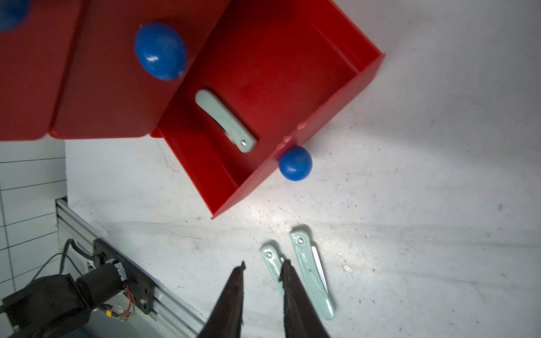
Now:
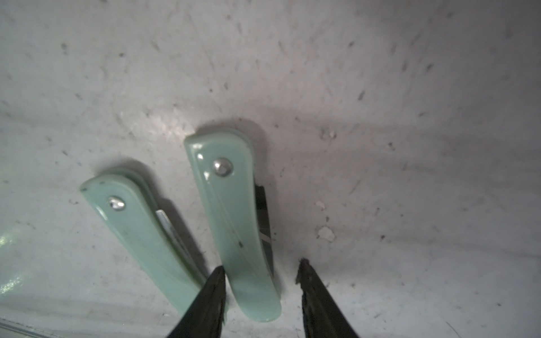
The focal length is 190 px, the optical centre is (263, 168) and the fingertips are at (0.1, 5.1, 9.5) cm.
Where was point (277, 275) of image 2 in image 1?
[333, 294]
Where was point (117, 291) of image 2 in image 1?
[262, 304]
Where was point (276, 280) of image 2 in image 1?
[332, 297]
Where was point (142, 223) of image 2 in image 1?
[276, 263]
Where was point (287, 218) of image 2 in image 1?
[328, 261]
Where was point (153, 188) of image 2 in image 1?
[279, 250]
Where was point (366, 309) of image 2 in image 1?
[390, 322]
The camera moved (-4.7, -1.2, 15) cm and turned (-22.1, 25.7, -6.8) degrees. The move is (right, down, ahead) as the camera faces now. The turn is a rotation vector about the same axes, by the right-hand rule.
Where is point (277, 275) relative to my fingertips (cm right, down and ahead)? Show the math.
Same point in image 1: (333, 294)
Lens distortion: small, but non-square pixels can throw off triangulation
Estimated depth ≈ 9.7 cm
Right of the camera ≈ 0.7 cm
Down from the camera ≈ 5.1 cm
Offset = (right, down, depth) − fingertips = (0.7, 5.1, 9.7) − (0.1, 5.1, 9.5) = (0.6, 0.0, 0.2) cm
Between the fingers? yes
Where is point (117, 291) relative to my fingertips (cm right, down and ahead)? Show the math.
Same point in image 1: (262, 304)
Lens distortion: small, but non-square pixels can throw off triangulation
Estimated depth ≈ 11.2 cm
Right of the camera ≈ -8.7 cm
Down from the camera ≈ 6.8 cm
Offset = (right, down, depth) − fingertips = (-8.7, 6.8, 11.2) − (0.1, 5.1, 9.5) = (-8.8, 1.7, 1.7) cm
Between the fingers? no
